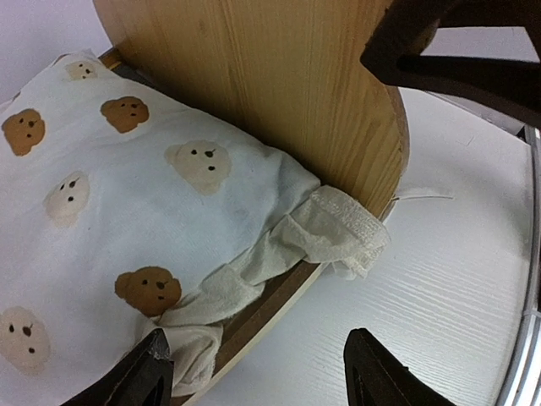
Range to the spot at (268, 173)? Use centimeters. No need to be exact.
19 cm.
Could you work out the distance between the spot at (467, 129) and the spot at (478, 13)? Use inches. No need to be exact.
I get 13 in.
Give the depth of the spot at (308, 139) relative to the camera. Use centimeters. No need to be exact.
Looks like 19 cm.
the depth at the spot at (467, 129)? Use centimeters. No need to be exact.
Maybe 32 cm.
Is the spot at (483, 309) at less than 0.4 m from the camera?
yes
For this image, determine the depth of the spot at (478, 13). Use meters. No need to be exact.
0.07 m, roughly.
